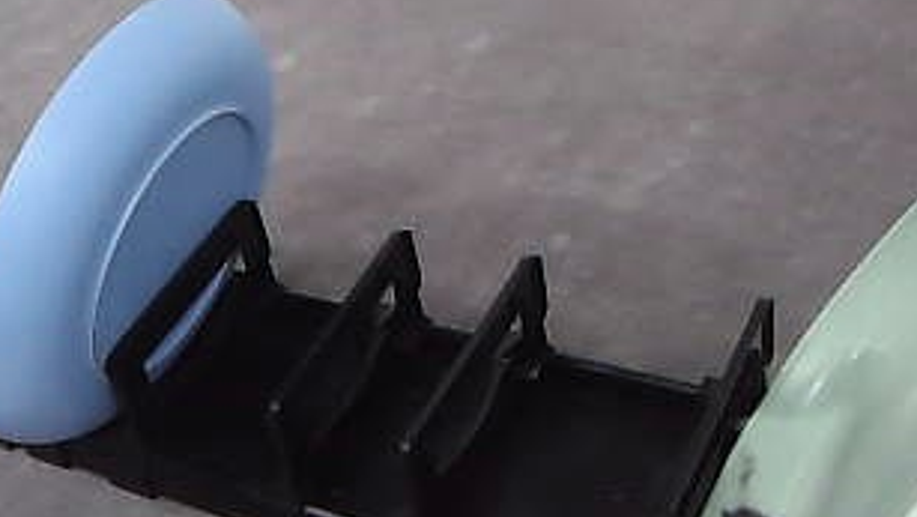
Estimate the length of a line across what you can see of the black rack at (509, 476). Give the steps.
True size ≈ 22.7 cm
Opposite edges: (156, 296), (709, 488)
Size in the image = sqrt((709 - 156)^2 + (488 - 296)^2) = 585 px
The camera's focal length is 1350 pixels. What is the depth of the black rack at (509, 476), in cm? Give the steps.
Depth = focal length * true size / size in the image = 1350 * 22.7 / 585 = 52.4 cm
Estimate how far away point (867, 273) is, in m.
0.469
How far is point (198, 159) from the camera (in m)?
0.530
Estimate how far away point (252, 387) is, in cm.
58.9
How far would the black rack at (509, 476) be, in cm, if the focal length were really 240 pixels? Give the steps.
Depth = focal length * true size / size in the image = 240 * 22.7 / 585 = 9.3 cm
